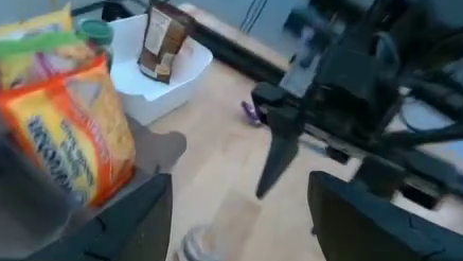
1. Give the two-axis move, ignoring depth, that centers the gripper on the jar @ 203,248.
Left by 1.3 centimeters / down by 15.5 centimeters
2. From the tips of the fingers, how far forward along the approach axis is the jar @ 203,248?
15.4 centimeters
